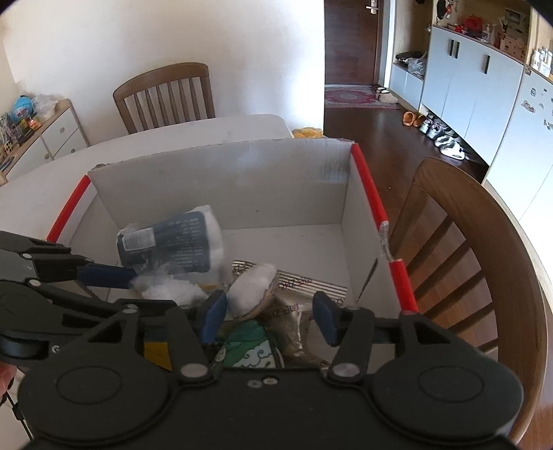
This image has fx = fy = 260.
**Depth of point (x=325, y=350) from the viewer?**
7.8 in

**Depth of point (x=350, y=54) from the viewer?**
86.3 in

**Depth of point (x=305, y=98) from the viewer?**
43.9 in

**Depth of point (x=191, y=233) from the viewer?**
8.6 in

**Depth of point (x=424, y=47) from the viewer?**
70.6 in

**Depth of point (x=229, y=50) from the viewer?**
35.0 in

